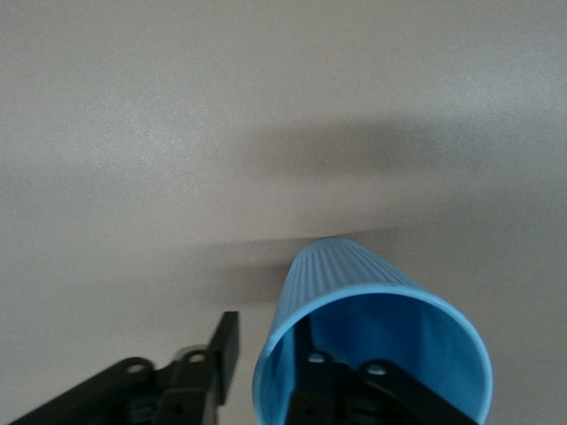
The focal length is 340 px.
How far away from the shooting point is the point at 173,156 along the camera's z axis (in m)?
0.195

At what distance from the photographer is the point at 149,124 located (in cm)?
19.1

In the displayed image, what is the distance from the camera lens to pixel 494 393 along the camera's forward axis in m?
0.229

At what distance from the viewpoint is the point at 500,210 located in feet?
0.667

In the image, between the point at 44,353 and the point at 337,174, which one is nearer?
the point at 337,174

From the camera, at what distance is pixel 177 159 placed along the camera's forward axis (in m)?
0.195

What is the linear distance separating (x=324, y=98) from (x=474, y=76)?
0.083 metres

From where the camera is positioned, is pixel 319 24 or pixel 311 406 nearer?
pixel 311 406

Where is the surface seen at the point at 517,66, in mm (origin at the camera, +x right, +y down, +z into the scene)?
(127, -82, 187)

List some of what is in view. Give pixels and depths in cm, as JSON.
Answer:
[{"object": "cup", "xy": [354, 275], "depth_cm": 12.3}]

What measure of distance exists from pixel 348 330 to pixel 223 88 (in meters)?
0.158

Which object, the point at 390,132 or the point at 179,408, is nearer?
the point at 179,408

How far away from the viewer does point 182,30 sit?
18.1cm

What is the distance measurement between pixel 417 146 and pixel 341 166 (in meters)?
0.045

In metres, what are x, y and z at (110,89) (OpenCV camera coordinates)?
(-0.097, -0.069, 0.187)

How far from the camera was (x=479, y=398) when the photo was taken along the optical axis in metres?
0.123

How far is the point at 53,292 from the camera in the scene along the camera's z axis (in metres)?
0.211

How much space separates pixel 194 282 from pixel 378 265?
0.380 feet
